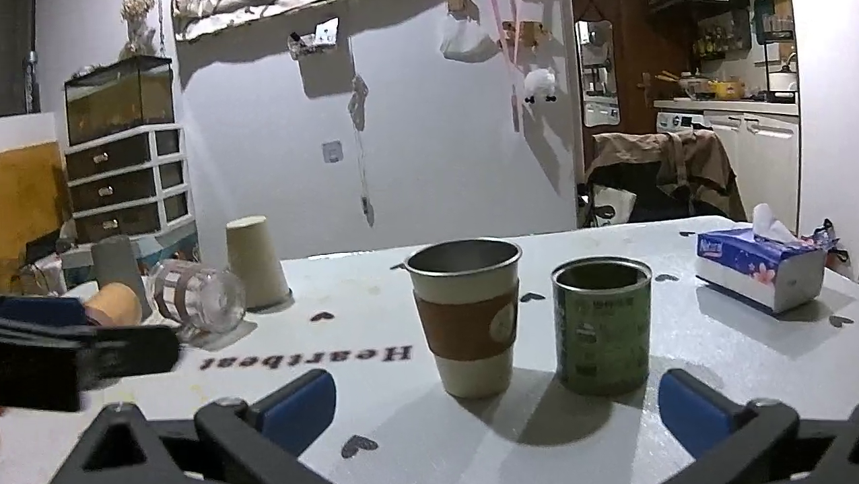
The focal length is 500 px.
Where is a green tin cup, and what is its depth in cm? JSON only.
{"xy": [602, 327], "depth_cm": 32.8}
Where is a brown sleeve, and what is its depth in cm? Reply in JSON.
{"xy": [466, 321], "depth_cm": 33.1}
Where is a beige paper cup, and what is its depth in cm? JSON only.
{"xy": [256, 261], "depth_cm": 55.0}
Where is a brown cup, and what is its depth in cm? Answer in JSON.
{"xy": [112, 305], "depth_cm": 42.5}
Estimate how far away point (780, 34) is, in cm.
183.8
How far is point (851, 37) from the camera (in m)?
1.297
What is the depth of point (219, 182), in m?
1.270
